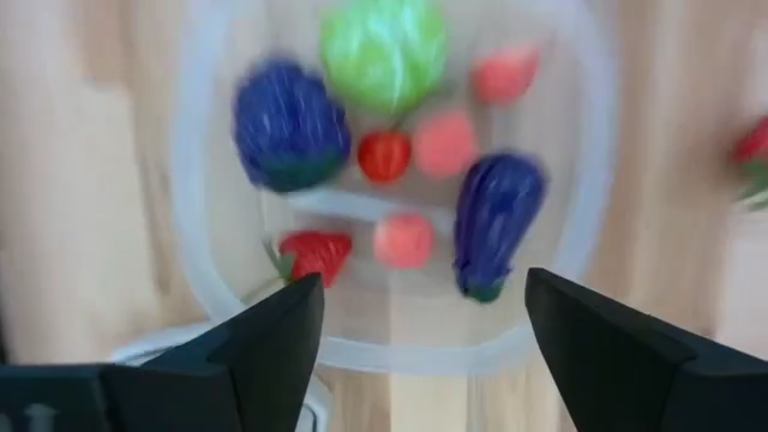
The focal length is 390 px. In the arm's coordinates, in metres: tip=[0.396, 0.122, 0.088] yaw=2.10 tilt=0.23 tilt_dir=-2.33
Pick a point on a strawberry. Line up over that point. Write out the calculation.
Strawberry: at (315, 253)
Where the gripper would land: (421, 244)
Gap right in the image ≈ -0.048 m
Gap up in the image ≈ -0.004 m
Image right, in the arm's axes = (cos(yaw), sin(yaw)) = (cos(2.10), sin(2.10)) = (-0.505, 0.863)
Image up, in the arm's axes = (-sin(yaw), cos(yaw)) = (-0.863, -0.505)
Move = gap right × image right + gap up × image up = -0.048 × (-0.505, 0.863) + (-0.004) × (-0.863, -0.505) = (0.028, -0.039) m
Target = tip + move = (0.396, 0.122) + (0.028, -0.039) = (0.424, 0.083) m
Length of the move = √(0.028² + (-0.039)²) = 0.048 m
Lined up already (within 0.02 m)? 0.048 ≥ 0.02, so no
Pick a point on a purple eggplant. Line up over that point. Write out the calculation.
Purple eggplant: at (495, 222)
Where the gripper would land: (421, 244)
Gap right in the image ≈ 0.031 m
Gap up in the image ≈ 0.011 m
Image right, in the arm's axes = (cos(yaw), sin(yaw)) = (cos(2.10), sin(2.10)) = (-0.505, 0.863)
Image up, in the arm's axes = (-sin(yaw), cos(yaw)) = (-0.863, -0.505)
Move = gap right × image right + gap up × image up = 0.031 × (-0.505, 0.863) + 0.011 × (-0.863, -0.505) = (-0.025, 0.021) m
Target = tip + move = (0.396, 0.122) + (-0.025, 0.021) = (0.371, 0.143) m
Length of the move = √((-0.025)² + 0.021²) = 0.033 m
Lined up already (within 0.02 m)? 0.033 ≥ 0.02, so no
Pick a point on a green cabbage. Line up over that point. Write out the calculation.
Green cabbage: at (384, 54)
Where the gripper would land: (421, 244)
Gap right in the image ≈ -0.015 m
Gap up in the image ≈ 0.076 m
Image right, in the arm's axes = (cos(yaw), sin(yaw)) = (cos(2.10), sin(2.10)) = (-0.505, 0.863)
Image up, in the arm's axes = (-sin(yaw), cos(yaw)) = (-0.863, -0.505)
Move = gap right × image right + gap up × image up = -0.015 × (-0.505, 0.863) + 0.076 × (-0.863, -0.505) = (-0.058, -0.051) m
Target = tip + move = (0.396, 0.122) + (-0.058, -0.051) = (0.338, 0.071) m
Length of the move = √((-0.058)² + (-0.051)²) = 0.077 m
Lined up already (within 0.02 m)? 0.077 ≥ 0.02, so no
